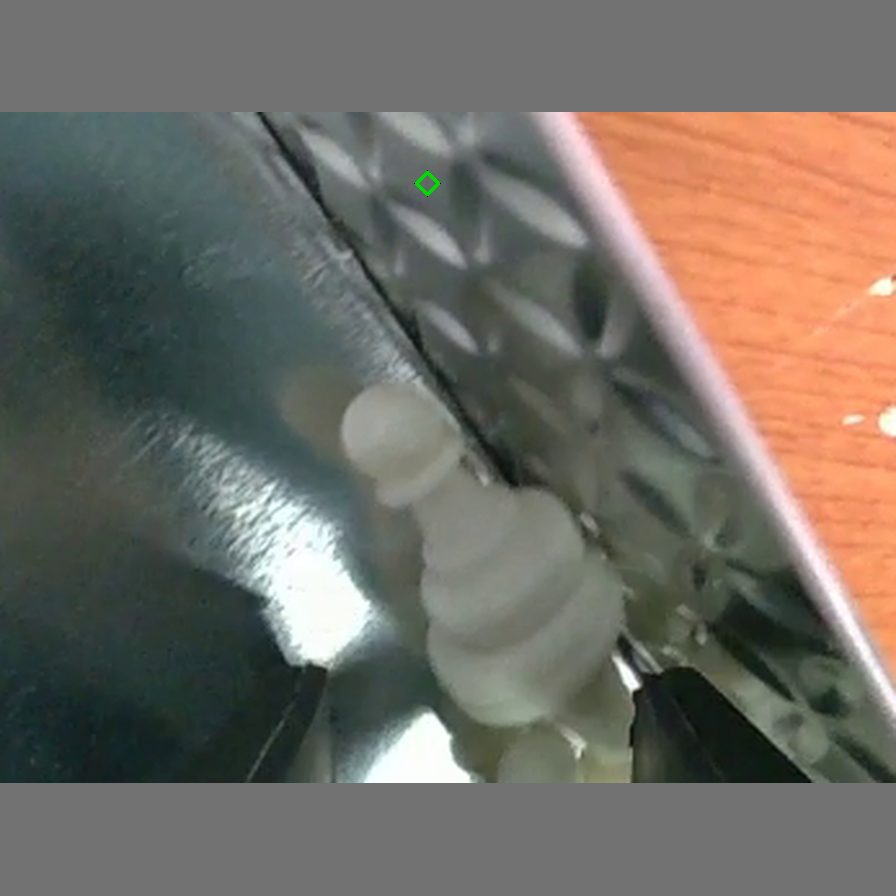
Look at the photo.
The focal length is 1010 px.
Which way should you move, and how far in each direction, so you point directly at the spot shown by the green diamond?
left by 0.4 cm, up by 5.3 cm
